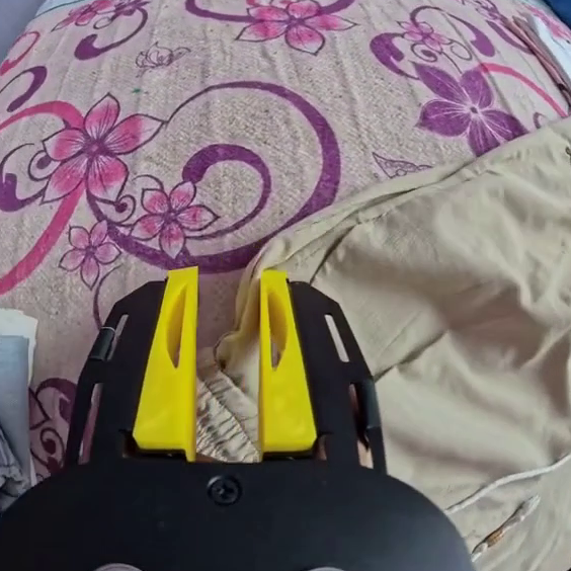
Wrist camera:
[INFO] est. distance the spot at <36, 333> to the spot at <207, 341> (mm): 171
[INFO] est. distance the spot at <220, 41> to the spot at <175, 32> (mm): 76
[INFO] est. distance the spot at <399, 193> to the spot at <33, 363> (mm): 369
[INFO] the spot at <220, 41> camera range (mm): 265
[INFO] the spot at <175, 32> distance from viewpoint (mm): 269
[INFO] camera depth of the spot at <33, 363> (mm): 192
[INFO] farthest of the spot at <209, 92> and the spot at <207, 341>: spot at <209, 92>
